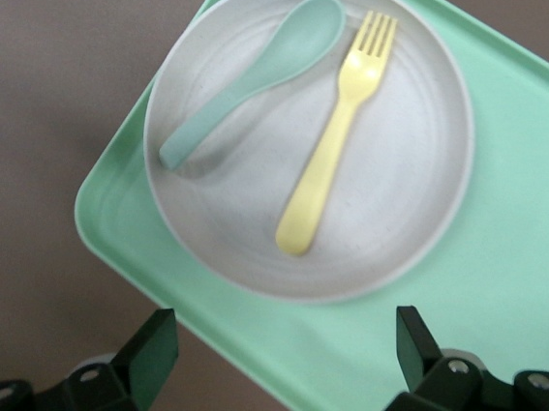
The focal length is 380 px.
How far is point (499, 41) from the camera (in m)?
0.23
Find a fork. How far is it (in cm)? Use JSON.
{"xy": [334, 150], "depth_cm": 24.2}
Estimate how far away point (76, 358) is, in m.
0.26
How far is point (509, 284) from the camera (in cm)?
23.3
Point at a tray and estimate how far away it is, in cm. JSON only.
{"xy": [542, 238], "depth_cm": 23.2}
